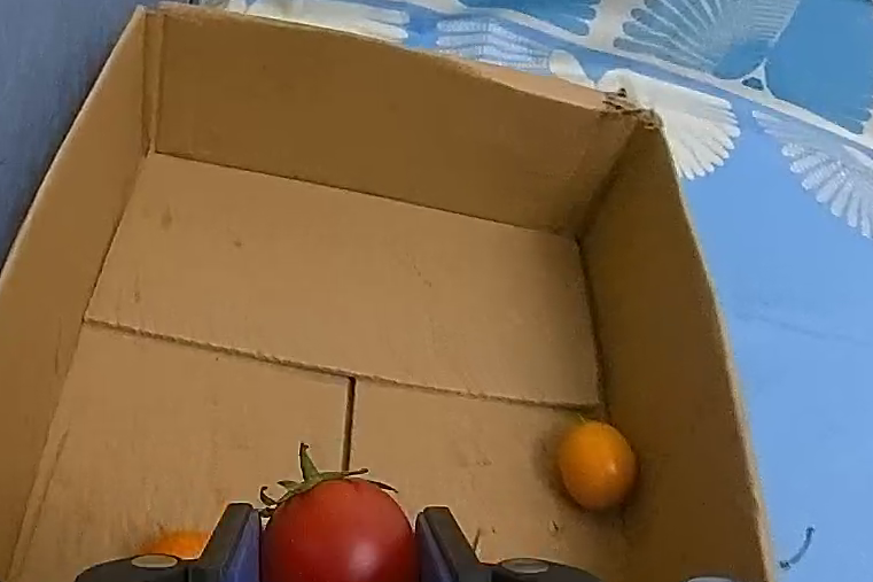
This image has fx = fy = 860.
### If a cursor that belongs on the small orange fruit seen at (593, 456) sat on the red tomato seen at (338, 555) instead, which way would it be off, left or right?
Left

### Shifting my gaze from the red tomato seen at (338, 555) to the small orange fruit seen at (593, 456) in this shot, do my eyes move left or right?
Right

